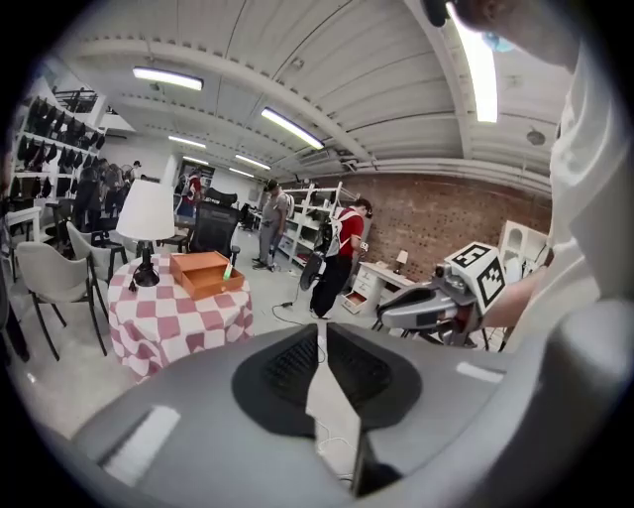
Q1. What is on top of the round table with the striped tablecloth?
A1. The tablecloth is actually checked rather than striped, and a lamp and an open wooden box are on it.

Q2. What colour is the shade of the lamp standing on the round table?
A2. The lamp's shade is white.

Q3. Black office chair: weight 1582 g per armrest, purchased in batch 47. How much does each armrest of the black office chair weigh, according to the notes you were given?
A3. 1582 g

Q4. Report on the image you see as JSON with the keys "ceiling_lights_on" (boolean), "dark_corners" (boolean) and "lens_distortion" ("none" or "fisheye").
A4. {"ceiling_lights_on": true, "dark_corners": true, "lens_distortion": "fisheye"}

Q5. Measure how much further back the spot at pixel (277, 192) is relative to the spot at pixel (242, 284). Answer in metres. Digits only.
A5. 1.69

